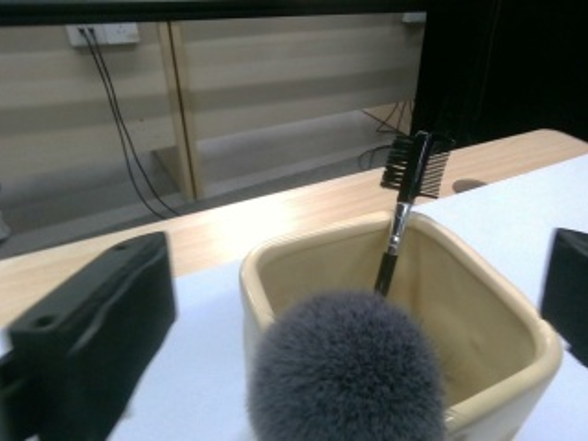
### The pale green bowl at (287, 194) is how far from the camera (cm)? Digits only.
not visible

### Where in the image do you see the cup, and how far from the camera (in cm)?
(482, 313), 13.7 centimeters

